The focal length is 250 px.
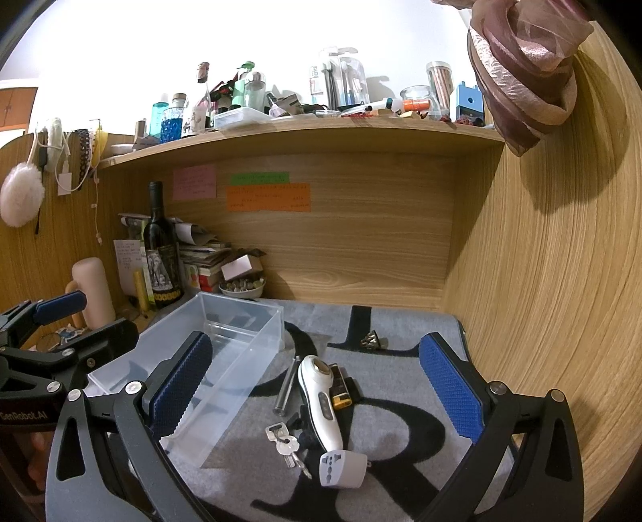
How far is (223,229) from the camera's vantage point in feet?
1.931

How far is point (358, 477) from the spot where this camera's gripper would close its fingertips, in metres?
0.152

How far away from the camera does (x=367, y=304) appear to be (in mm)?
572

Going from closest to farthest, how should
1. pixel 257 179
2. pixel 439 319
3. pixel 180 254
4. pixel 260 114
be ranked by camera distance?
pixel 260 114
pixel 439 319
pixel 180 254
pixel 257 179

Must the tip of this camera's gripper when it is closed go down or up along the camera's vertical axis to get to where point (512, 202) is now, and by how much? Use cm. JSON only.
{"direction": "up", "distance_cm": 12.0}

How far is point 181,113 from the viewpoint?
353mm

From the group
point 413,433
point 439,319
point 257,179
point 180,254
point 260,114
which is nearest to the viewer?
point 413,433

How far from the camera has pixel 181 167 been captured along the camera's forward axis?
54.9 centimetres

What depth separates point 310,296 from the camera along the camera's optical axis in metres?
0.593

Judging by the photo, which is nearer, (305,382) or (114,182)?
(305,382)

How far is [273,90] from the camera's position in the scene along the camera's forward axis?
1.576 ft

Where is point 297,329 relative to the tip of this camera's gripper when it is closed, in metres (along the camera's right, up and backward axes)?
(-0.032, -0.079, -0.318)

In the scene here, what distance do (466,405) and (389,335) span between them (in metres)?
0.378

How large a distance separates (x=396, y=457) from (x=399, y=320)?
0.944 ft

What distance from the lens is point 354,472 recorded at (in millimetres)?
157

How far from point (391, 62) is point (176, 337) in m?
0.711

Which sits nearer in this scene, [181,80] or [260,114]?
[260,114]

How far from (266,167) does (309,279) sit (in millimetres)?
279

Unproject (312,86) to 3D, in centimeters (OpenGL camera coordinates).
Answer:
(-0.4, 37.3, -41.4)

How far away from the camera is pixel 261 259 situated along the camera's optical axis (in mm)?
591

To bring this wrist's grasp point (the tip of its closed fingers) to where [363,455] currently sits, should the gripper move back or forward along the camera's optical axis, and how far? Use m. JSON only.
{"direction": "forward", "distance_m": 0.045}

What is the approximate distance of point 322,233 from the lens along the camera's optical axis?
0.546 metres

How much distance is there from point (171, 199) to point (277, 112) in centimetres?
45.3

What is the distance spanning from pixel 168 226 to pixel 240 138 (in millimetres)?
246

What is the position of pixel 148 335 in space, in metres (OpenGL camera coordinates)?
(-0.231, -0.095, -0.279)

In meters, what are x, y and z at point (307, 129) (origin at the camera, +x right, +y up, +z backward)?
(-0.009, 0.179, -0.287)
